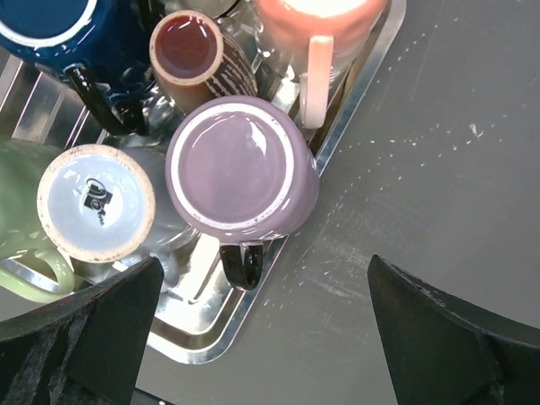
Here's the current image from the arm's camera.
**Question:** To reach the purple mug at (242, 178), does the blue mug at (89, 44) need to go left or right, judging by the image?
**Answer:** right

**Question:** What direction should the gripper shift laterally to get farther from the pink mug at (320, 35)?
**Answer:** left

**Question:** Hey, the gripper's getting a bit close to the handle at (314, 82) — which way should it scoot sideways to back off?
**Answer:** left

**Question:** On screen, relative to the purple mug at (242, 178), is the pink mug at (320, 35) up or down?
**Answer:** up

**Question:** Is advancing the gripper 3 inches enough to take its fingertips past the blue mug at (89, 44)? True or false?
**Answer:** false

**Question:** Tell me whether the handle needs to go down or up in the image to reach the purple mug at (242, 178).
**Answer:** down

